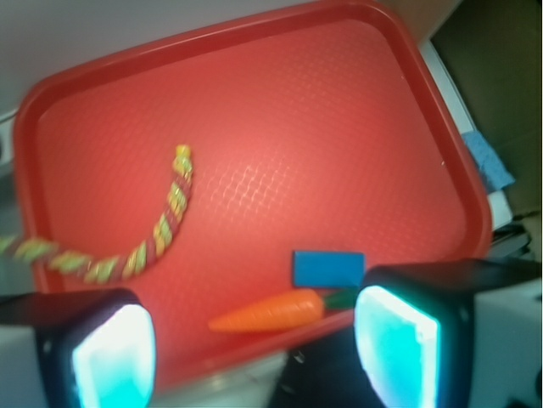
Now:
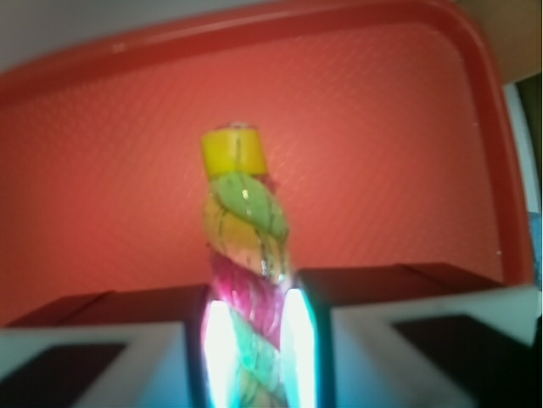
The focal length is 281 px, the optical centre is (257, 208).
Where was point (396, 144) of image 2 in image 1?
[346, 96]
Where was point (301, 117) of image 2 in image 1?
[276, 85]
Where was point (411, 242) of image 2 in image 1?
[370, 162]
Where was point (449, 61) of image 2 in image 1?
[376, 40]
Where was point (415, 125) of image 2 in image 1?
[357, 83]
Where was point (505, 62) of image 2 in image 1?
[413, 30]
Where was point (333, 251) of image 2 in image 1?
[311, 172]
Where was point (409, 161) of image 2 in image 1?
[357, 107]
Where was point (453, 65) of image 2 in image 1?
[379, 42]
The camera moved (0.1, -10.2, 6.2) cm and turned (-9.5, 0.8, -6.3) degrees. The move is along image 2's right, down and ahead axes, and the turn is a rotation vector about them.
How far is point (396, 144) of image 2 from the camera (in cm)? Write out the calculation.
Same point in image 1: (346, 96)
Lens distortion: small
Without the rotation = (346, 96) rotated by (9.5, -0.8, 6.3) degrees = (364, 50)
Disparity in y = 50 - 144 = -94 px
Pixels from centre = 50 - 208 = -158 px
Depth = (focal length * move down - pixels from centre * move ahead) / disparity = (281 * (-10.2) - (-158) * 6.2) / (-94) = (-2866.2 - (-979.6)) / (-94) = -1886.6 / (-94) = 20.1 cm
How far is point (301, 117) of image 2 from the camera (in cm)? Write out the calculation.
Same point in image 1: (276, 85)
Lens distortion: small
Without the rotation = (276, 85) rotated by (9.5, -0.8, 6.3) degrees = (291, 28)
Disparity in y = 28 - 117 = -89 px
Pixels from centre = 28 - 208 = -180 px
Depth = (focal length * move down - pixels from centre * move ahead) / disparity = (281 * (-10.2) - (-180) * 6.2) / (-89) = (-2866.2 - (-1116)) / (-89) = -1750.2 / (-89) = 19.7 cm
